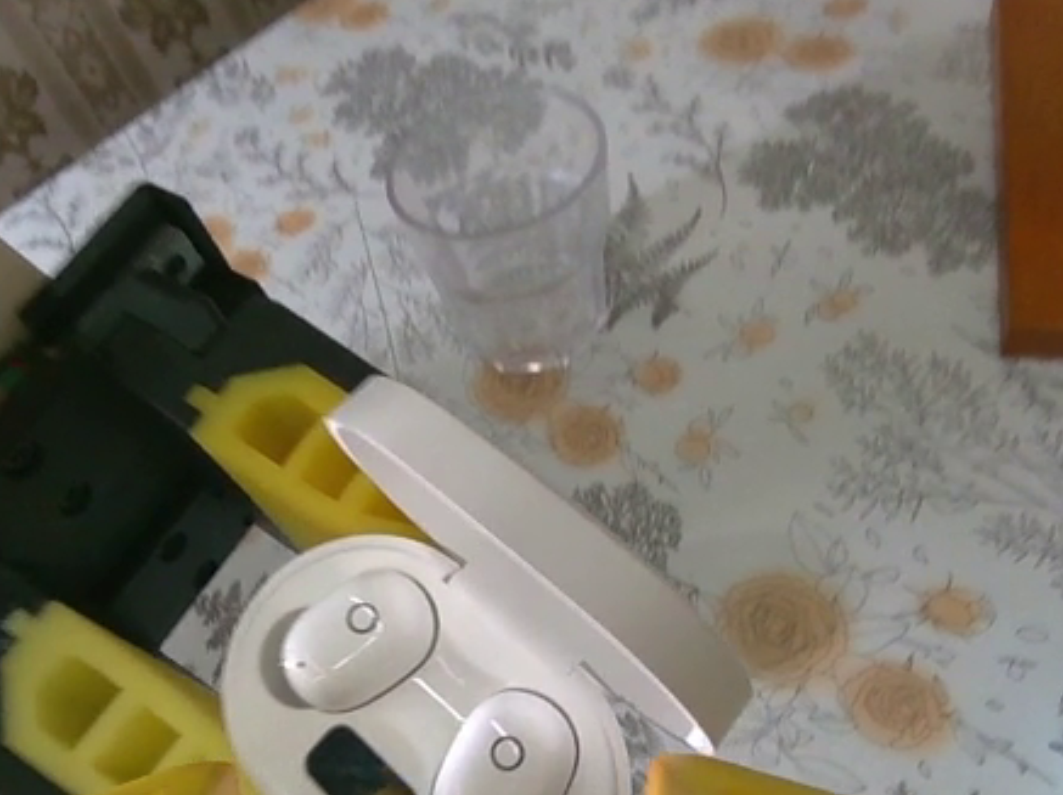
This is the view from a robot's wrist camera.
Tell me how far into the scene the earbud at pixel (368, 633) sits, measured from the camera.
123 millimetres
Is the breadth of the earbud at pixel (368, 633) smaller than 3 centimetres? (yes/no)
yes
